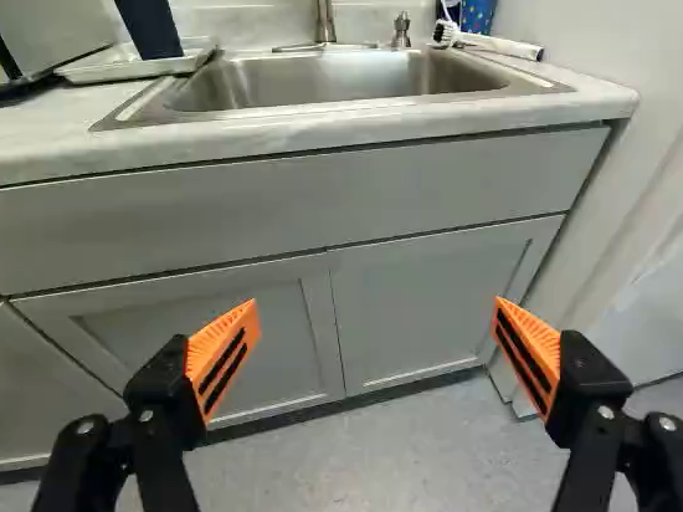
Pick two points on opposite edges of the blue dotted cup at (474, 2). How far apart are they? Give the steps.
Real size: about 8.3 cm
Opposite edges: (461, 1), (496, 4)
Size in pixels = sqrt((496 - 461)^2 + (4 - 1)^2) = 35 px
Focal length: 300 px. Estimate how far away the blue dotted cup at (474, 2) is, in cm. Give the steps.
Distance from the camera = focal length * real size / size in pixels = 300 * 8.3 / 35 = 71.1 cm
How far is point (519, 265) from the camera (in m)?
0.70
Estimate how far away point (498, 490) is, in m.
0.74
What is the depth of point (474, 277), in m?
0.70
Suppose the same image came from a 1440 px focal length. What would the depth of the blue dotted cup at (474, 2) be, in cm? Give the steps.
Distance from the camera = focal length * real size / size in pixels = 1440 * 8.3 / 35 = 341.5 cm
